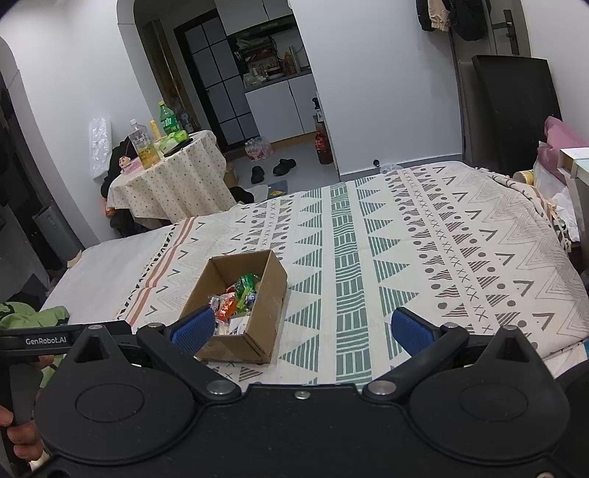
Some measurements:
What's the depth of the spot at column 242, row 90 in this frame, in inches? It's about 118.5 inches away.
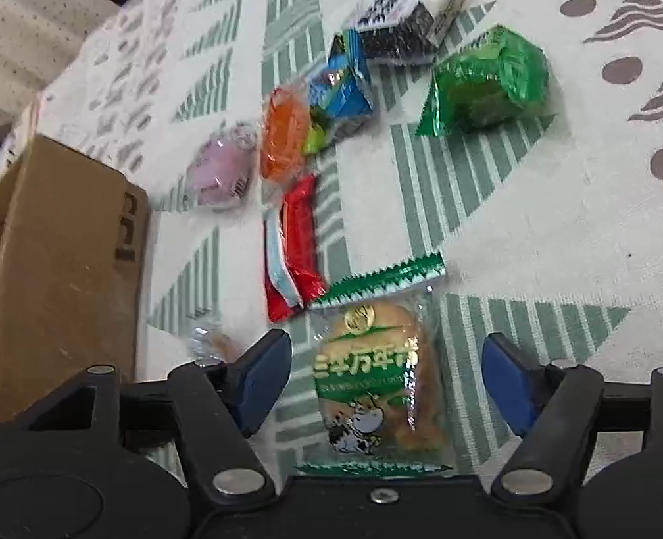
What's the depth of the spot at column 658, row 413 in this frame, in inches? It's about 2.6 inches away.
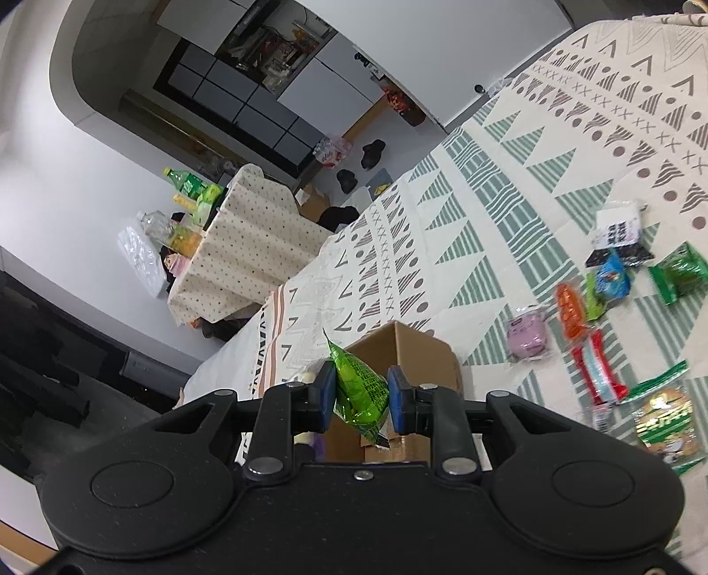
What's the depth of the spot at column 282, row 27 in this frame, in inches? It's about 86.3 inches away.
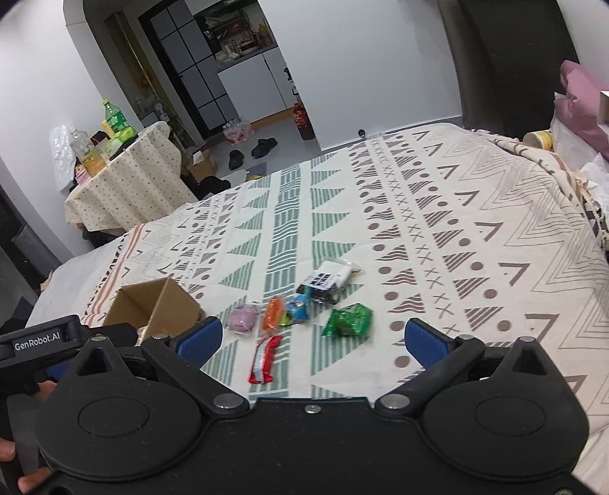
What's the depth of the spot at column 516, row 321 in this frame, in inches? It's about 9.8 inches away.
